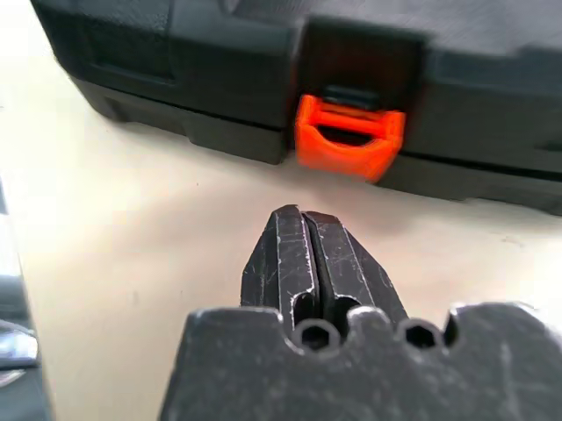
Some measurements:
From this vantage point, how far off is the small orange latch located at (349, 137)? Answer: About 111 mm.
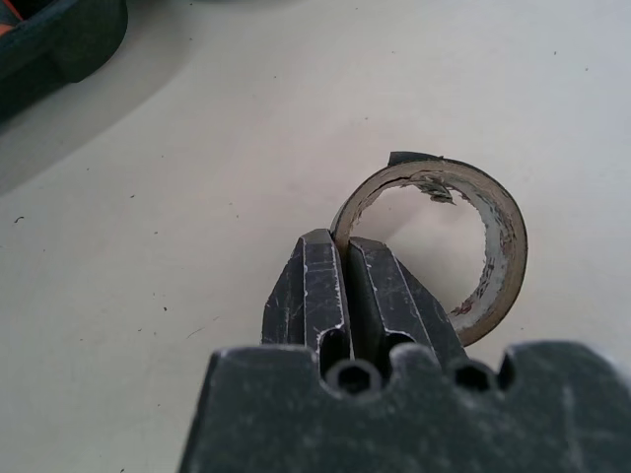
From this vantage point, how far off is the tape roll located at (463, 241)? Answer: About 112 mm.
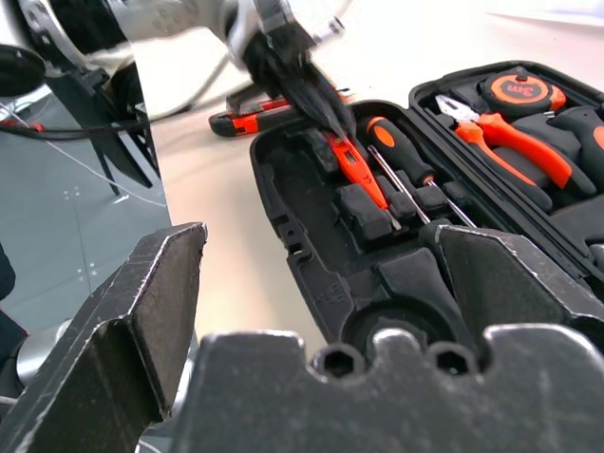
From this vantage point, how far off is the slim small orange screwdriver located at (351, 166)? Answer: About 288 mm.
